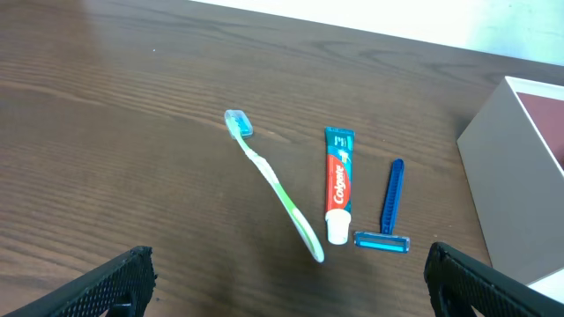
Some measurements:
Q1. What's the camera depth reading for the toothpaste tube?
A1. 317mm

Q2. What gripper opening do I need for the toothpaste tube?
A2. 21mm

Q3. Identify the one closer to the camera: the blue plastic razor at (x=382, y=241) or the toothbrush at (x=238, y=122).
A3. the blue plastic razor

